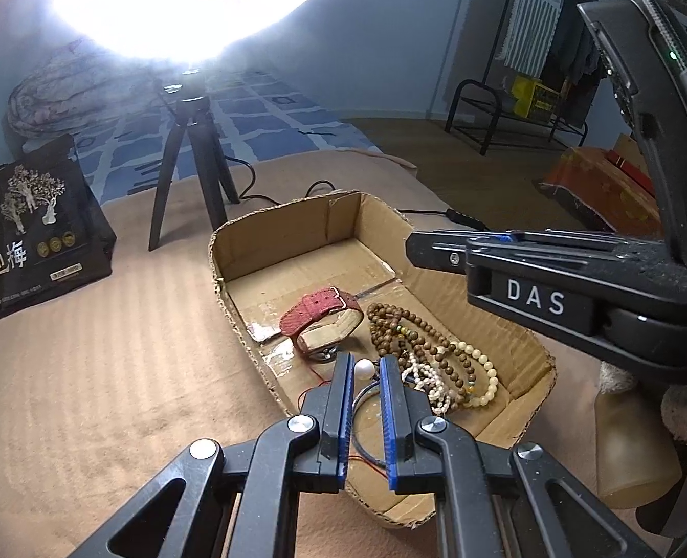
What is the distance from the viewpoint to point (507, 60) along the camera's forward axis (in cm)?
128.0

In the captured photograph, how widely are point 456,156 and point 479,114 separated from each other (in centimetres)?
92.4

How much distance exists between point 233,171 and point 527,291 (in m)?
0.462

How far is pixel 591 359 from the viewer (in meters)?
0.274

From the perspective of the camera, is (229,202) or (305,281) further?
(229,202)

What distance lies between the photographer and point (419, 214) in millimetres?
418

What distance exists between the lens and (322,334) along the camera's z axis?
0.259 meters

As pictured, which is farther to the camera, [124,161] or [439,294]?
[124,161]

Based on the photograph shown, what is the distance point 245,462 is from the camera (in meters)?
0.066

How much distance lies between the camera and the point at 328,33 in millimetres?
1253

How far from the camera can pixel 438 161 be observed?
4.555ft

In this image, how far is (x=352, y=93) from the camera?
1.585 metres

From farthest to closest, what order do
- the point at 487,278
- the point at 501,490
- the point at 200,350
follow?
the point at 200,350
the point at 487,278
the point at 501,490

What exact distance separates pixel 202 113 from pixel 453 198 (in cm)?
109.9

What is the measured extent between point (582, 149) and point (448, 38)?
106.6cm

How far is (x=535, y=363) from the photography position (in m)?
0.205

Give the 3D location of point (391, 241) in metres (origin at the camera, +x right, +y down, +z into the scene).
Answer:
(0.047, -0.038, 0.312)

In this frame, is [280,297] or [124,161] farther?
[124,161]

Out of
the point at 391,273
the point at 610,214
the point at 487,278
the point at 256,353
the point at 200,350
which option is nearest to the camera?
the point at 487,278

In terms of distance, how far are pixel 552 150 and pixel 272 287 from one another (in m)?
2.747

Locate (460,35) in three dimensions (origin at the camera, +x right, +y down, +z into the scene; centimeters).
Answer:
(71.5, -157.4, 147.3)

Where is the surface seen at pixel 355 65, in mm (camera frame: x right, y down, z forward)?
(45, -1178, 1455)

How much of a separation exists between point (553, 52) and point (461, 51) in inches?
25.27
